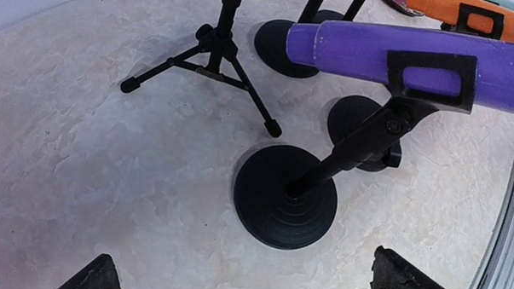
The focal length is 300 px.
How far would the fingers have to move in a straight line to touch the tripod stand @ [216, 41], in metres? 0.257 metres
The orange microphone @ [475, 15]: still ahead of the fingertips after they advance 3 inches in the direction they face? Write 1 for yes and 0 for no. 1
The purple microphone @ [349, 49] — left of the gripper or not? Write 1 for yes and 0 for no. 0
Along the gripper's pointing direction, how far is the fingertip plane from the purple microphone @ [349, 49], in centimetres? 8.7 centimetres
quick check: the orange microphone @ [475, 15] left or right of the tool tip right
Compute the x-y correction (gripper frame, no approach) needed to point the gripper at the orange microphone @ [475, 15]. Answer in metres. right by 0.204 metres, up by 0.085 metres
